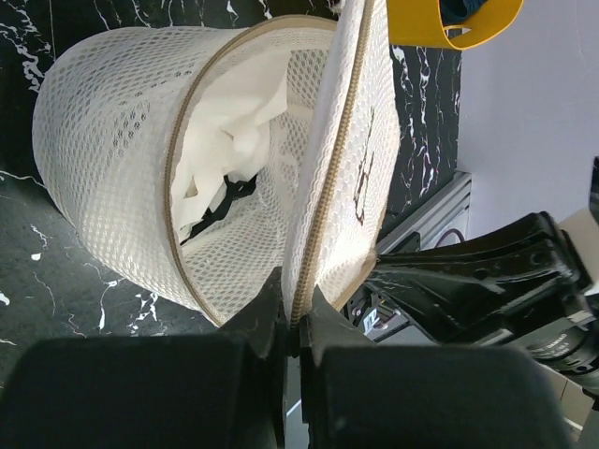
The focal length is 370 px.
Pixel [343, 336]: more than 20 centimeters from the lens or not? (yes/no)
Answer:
no
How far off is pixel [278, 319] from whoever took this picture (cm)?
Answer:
9.2 centimeters
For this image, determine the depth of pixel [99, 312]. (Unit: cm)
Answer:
28.8 centimeters
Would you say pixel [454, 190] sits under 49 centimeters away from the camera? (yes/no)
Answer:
no
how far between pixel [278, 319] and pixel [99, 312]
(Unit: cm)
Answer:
25.4 centimeters
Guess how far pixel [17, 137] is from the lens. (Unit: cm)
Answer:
22.3 centimeters
